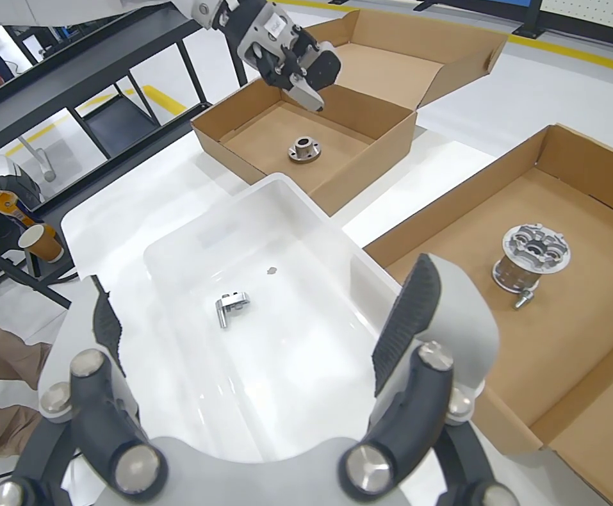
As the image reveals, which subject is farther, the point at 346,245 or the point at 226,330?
the point at 226,330

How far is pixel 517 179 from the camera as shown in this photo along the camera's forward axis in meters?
0.438

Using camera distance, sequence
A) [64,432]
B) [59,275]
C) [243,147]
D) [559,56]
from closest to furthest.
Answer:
[64,432]
[243,147]
[59,275]
[559,56]

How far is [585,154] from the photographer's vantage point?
0.380m

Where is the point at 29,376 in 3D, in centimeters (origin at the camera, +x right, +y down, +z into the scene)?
(-89.9, 41.1, 88.9)

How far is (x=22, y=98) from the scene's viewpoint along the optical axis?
2.204ft

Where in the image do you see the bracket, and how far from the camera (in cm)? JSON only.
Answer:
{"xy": [232, 307], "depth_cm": 38.0}

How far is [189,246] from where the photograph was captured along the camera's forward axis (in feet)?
1.226

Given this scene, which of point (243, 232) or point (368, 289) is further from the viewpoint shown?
point (243, 232)

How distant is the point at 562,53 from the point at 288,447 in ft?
6.835

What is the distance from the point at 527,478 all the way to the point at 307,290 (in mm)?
256

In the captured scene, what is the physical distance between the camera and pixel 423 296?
0.296 feet

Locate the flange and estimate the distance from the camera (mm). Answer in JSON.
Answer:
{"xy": [304, 151], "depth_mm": 503}

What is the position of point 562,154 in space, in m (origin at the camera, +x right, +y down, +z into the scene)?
(0.324, -0.124, 0.405)

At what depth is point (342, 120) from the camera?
0.543 meters

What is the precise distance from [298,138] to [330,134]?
0.057 meters

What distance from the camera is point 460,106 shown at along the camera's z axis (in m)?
1.465

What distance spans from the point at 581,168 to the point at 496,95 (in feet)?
4.413

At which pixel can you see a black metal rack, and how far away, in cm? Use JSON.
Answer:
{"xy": [49, 96], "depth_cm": 62.9}

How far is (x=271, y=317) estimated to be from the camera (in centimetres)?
36.8
